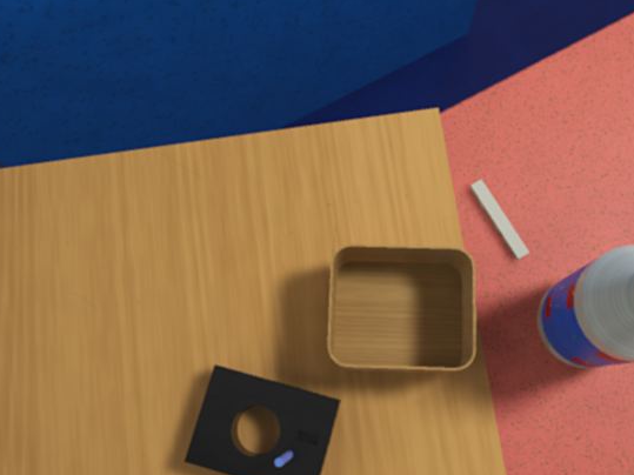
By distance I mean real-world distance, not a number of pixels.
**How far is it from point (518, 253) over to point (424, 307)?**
About 8.3 cm.

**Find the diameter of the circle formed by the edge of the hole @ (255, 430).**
About 3.4 cm.

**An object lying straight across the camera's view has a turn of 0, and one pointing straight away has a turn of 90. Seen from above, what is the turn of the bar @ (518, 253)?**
About 61°.

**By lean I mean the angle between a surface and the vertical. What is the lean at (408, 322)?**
About 90°.

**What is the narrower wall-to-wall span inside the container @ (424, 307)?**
About 8.0 cm.

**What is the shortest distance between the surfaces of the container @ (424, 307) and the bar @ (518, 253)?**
About 4.1 cm.

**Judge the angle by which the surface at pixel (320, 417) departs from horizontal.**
About 0°.

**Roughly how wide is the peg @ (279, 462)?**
About 0.5 cm.

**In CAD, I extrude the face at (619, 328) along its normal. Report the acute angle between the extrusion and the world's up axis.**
About 57°.

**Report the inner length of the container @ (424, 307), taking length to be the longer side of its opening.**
About 9.6 cm.

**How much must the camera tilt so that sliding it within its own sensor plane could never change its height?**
About 13°.

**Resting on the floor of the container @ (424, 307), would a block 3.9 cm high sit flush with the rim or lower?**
Yes.

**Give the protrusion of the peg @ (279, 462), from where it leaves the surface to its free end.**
About 5.8 cm.

